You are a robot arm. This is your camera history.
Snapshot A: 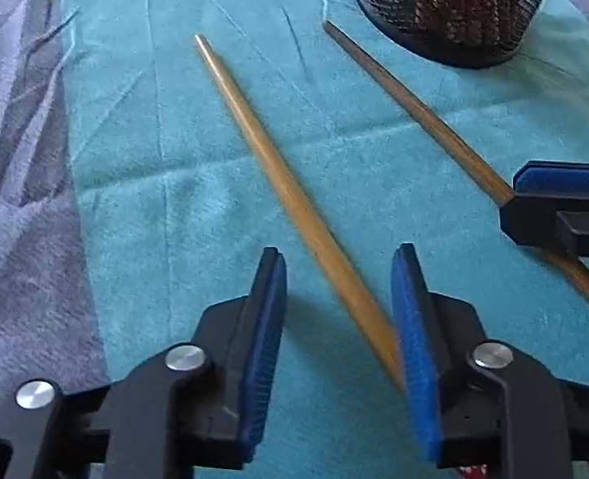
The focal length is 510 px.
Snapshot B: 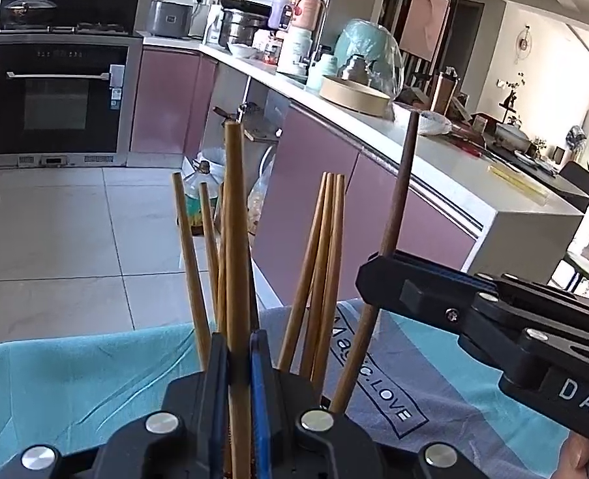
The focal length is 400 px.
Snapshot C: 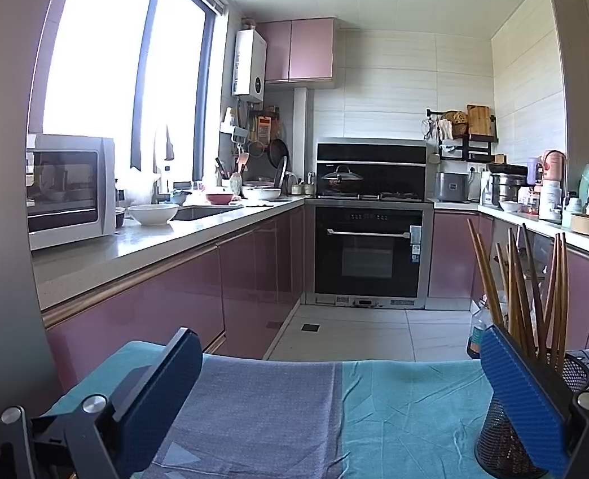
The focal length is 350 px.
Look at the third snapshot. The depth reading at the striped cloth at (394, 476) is 0.228 meters.
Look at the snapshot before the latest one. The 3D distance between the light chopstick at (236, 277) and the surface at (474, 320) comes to 0.106 meters.
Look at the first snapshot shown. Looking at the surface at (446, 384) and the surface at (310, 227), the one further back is the surface at (310, 227).
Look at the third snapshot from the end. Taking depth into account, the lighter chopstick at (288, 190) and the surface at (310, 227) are 0.013 meters apart.
